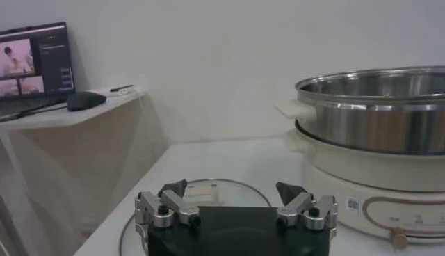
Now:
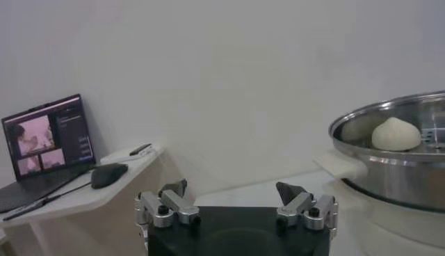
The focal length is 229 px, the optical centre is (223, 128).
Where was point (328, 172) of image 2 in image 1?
[284, 113]
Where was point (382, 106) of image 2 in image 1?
[348, 75]
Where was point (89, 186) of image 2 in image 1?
[65, 108]
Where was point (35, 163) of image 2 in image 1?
[12, 87]
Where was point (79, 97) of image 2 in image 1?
[64, 26]
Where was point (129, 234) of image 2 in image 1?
[102, 171]
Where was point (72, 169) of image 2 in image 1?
[51, 97]
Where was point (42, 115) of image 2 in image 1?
[23, 38]
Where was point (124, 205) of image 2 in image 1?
[99, 143]
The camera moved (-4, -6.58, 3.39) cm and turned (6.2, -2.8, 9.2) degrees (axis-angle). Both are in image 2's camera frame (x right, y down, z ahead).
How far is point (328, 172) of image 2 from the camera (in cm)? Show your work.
In image 1: (284, 113)
Lens distortion: small
Without the rotation = (284, 113) rotated by (-6.2, 2.8, -9.2) degrees = (295, 127)
Parallax in y = 127 − 172 = -45 px
Pixels from centre = 127 − 128 = -1 px
Depth = (focal length × move down − pixels from centre × move ahead) / parallax = (229 × (-6.58) − (-1) × 3.39) / (-45) = (-1506.82 − (-3.39)) / (-45) = -1503.43 / (-45) = 33.4 cm
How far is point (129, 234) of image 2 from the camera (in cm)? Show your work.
In image 1: (102, 171)
Lens distortion: small
Without the rotation = (102, 171) rotated by (-6.2, 2.8, -9.2) degrees = (123, 214)
Parallax in y = 214 − 234 = -20 px
Pixels from centre = 214 − 128 = 86 px
Depth = (focal length × move down − pixels from centre × move ahead) / parallax = (229 × (-6.58) − 86 × 3.39) / (-20) = (-1506.82 − 291.54) / (-20) = -1798.36 / (-20) = 89.9 cm
